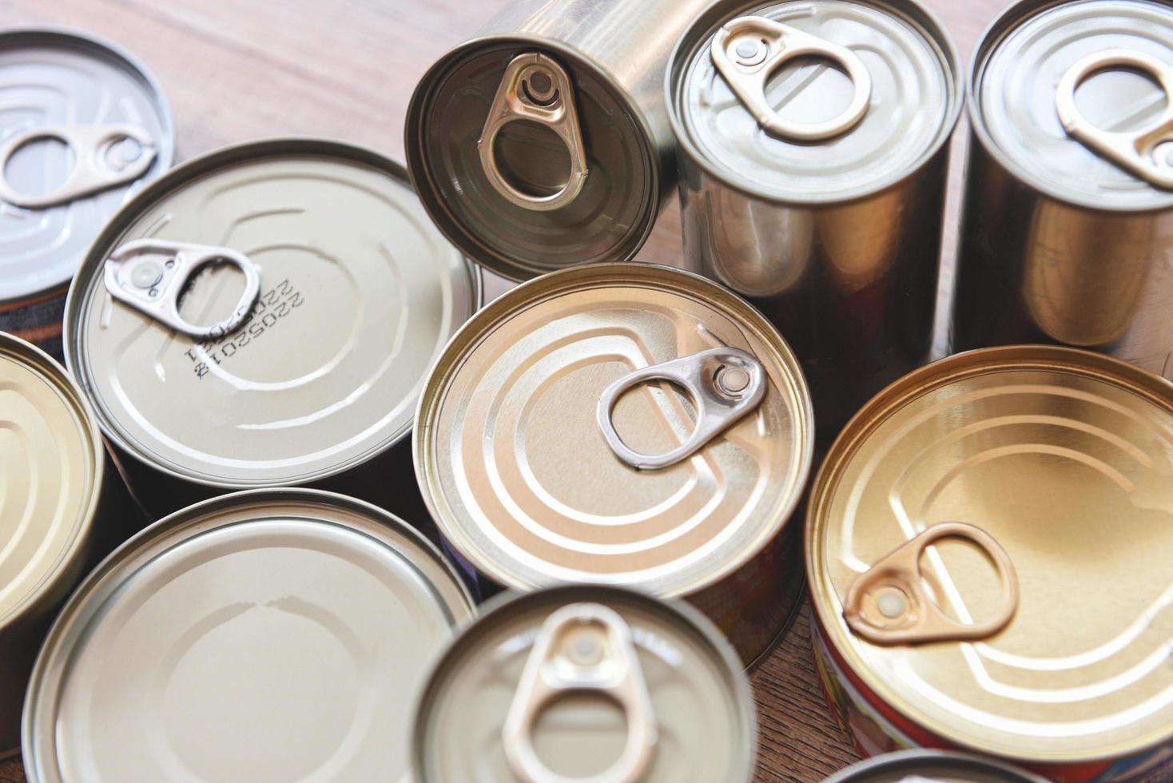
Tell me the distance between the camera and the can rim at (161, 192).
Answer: 435 mm
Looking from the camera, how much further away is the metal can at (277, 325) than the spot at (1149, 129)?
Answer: 65 mm
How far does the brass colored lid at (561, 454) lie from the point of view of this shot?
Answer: 375 mm
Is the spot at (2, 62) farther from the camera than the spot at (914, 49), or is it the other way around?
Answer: the spot at (2, 62)
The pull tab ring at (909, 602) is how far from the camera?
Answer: 357 mm
